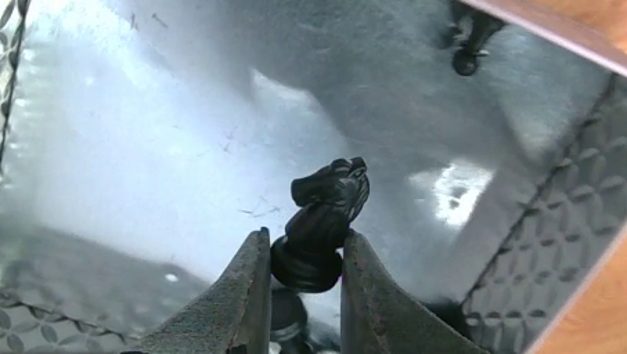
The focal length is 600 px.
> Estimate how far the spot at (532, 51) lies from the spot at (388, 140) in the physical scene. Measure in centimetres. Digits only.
5.1
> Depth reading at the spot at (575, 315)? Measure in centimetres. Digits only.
23.0
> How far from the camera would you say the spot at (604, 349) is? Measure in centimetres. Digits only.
23.9
